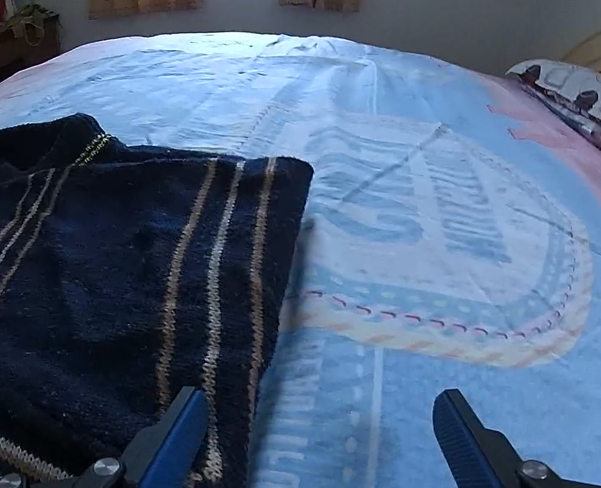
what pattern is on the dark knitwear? tan and cream stripes
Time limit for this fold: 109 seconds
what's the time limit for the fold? 109 seconds
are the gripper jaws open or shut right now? The jaws are open.
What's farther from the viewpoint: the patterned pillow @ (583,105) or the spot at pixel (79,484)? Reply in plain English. It would be the patterned pillow @ (583,105).
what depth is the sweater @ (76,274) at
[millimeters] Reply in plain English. The sweater @ (76,274) sits about 148 mm away.
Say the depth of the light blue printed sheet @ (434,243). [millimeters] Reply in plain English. 212 mm, roughly.
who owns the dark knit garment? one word Unknown
